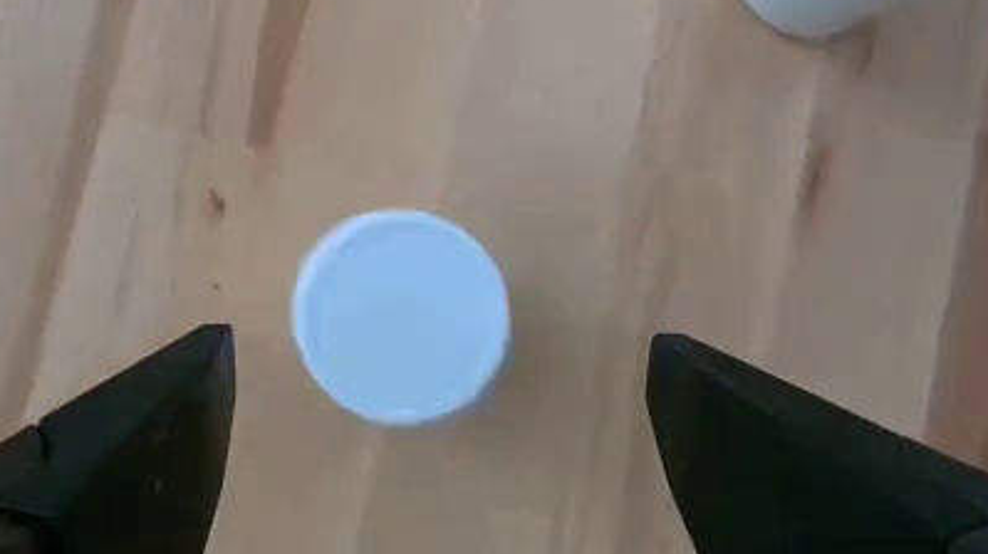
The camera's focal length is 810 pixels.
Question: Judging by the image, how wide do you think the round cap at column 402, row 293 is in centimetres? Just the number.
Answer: 3.5

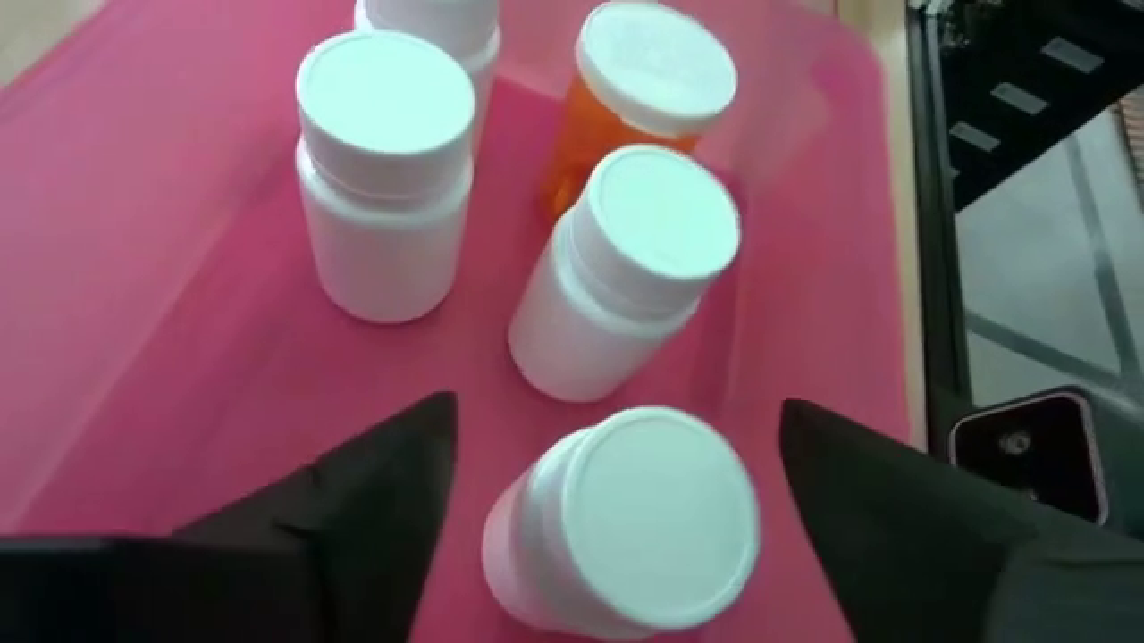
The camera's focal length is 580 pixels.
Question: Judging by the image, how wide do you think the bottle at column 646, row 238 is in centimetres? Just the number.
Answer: 3.8

